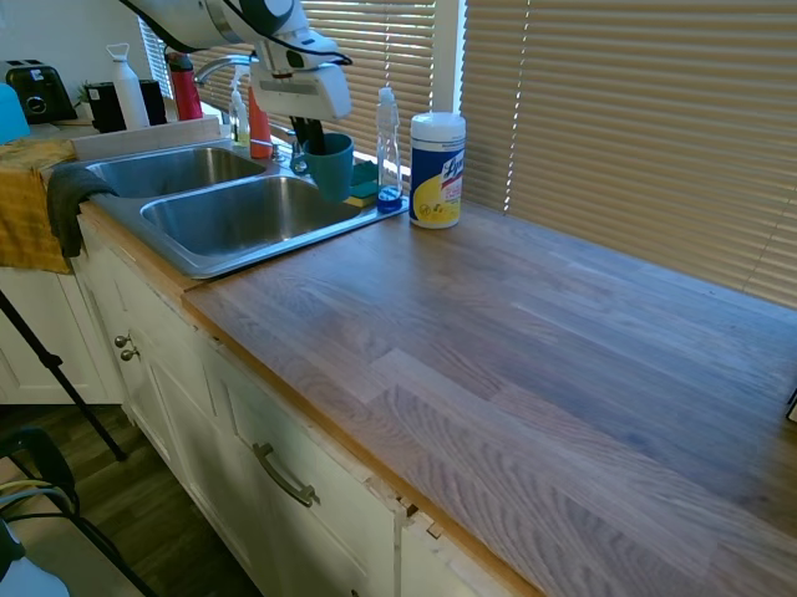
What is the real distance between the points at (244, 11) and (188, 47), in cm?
11.7
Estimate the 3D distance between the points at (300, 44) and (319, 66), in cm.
3.9
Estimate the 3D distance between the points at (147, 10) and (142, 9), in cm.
0.6
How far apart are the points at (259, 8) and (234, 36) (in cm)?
5.4
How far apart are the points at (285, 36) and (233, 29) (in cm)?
10.0
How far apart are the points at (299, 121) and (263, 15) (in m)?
0.208
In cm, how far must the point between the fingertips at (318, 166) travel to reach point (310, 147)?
4.3
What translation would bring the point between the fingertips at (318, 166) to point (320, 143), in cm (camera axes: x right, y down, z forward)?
0.9, -2.9, -3.2
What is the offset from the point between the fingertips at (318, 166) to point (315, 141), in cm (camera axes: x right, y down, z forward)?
0.3, -3.0, -4.3
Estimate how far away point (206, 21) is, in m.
0.607
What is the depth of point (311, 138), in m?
0.806
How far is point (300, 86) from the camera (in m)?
0.742
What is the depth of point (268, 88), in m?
0.793
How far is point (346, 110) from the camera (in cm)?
73.7
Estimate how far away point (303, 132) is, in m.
0.813
